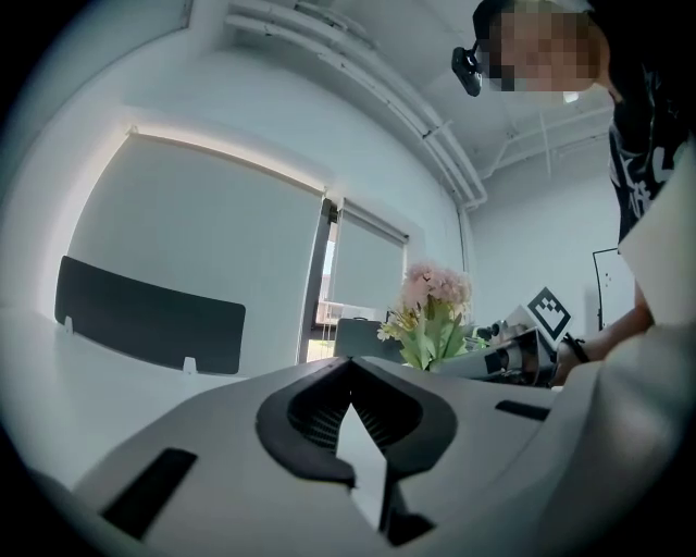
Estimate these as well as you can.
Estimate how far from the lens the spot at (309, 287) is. roughly 86.5 cm
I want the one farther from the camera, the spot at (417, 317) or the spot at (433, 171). the spot at (433, 171)
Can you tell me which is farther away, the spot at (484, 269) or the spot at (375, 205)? the spot at (484, 269)
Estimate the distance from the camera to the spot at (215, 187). roughly 56.6 cm
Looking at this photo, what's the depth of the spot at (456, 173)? roughly 151.9 cm
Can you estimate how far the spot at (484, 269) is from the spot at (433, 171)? roughly 141.4 cm
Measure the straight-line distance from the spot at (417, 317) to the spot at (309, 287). roughly 72.6 cm
